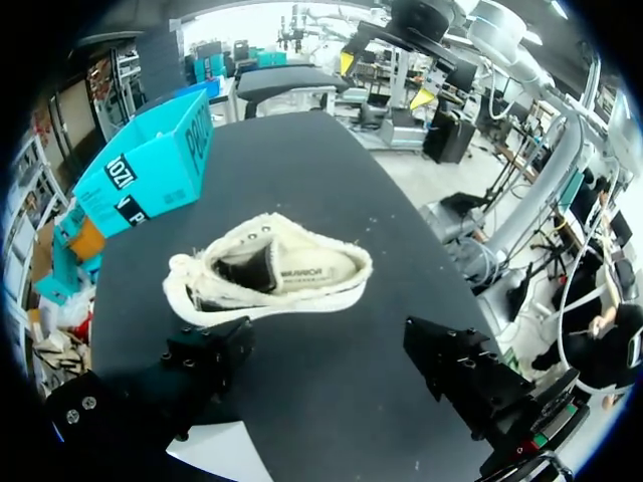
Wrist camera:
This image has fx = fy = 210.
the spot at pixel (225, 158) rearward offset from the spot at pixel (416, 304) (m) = 0.177
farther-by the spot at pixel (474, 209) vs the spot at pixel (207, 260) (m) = 0.861
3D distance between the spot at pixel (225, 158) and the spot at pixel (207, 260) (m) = 0.364
